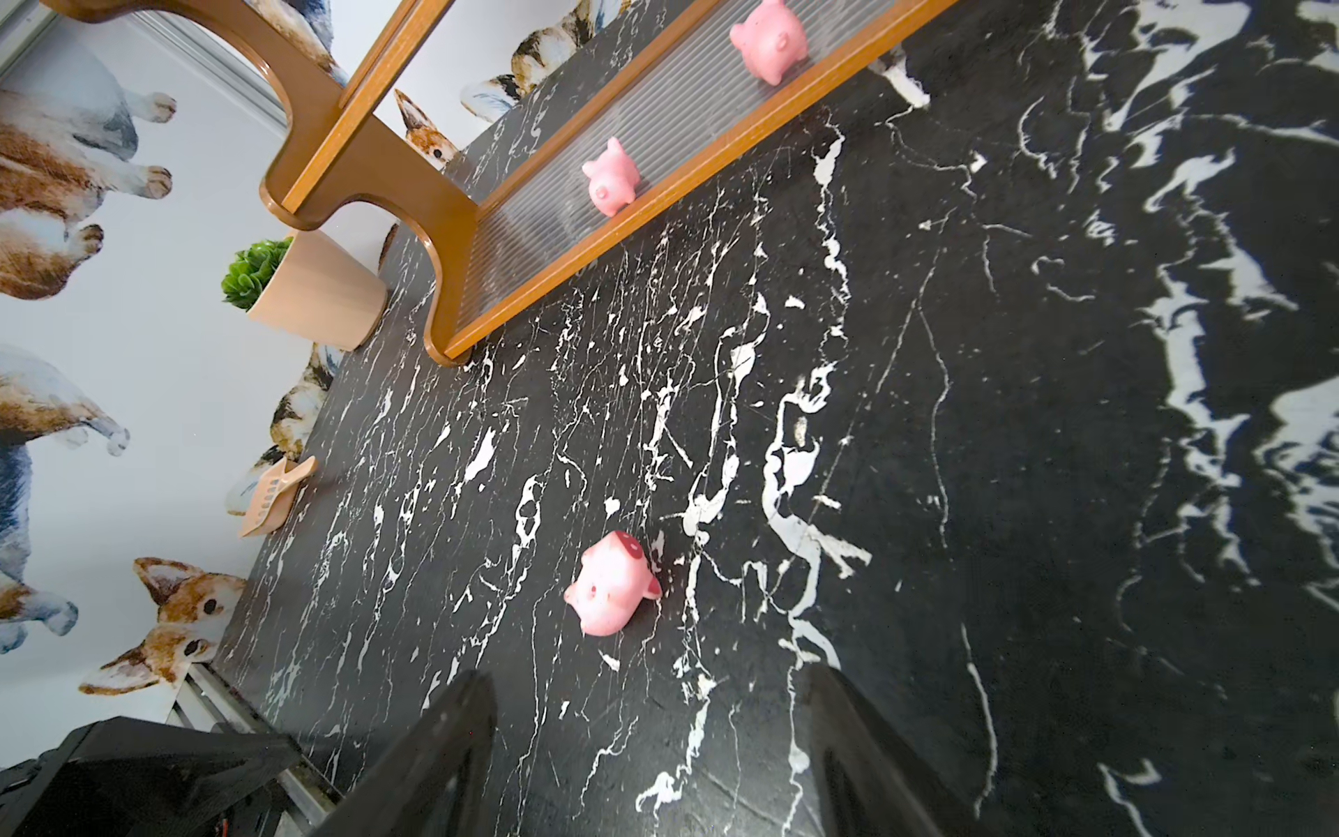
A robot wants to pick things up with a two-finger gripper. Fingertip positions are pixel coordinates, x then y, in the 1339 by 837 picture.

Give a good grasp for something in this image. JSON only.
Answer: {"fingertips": [[607, 700], [637, 491]]}

